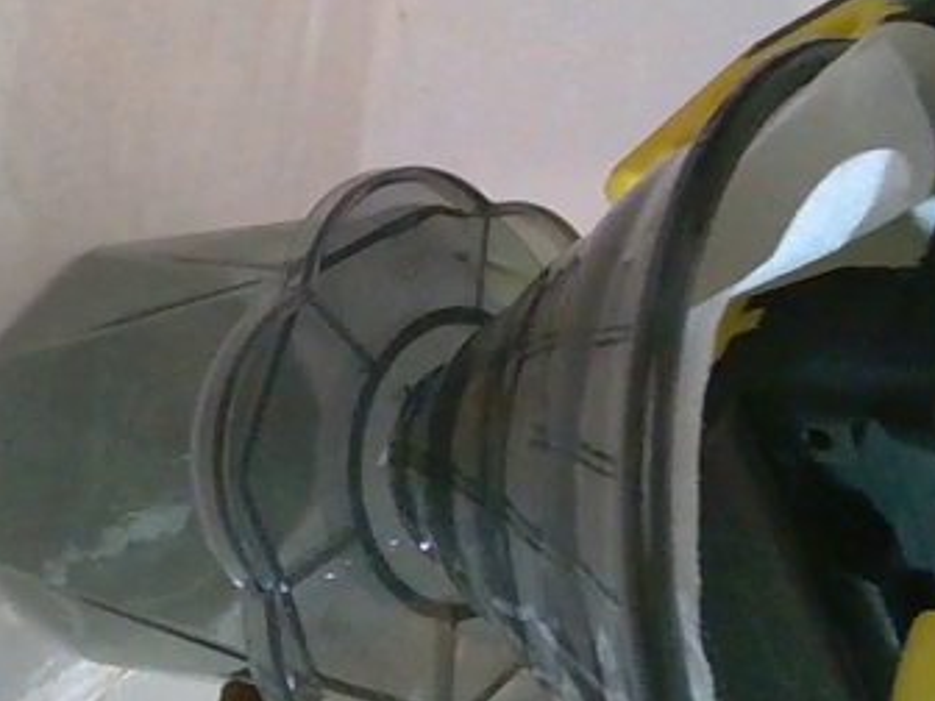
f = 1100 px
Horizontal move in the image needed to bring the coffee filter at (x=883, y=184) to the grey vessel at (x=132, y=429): left.
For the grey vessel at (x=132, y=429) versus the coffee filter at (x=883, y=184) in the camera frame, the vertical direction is down.
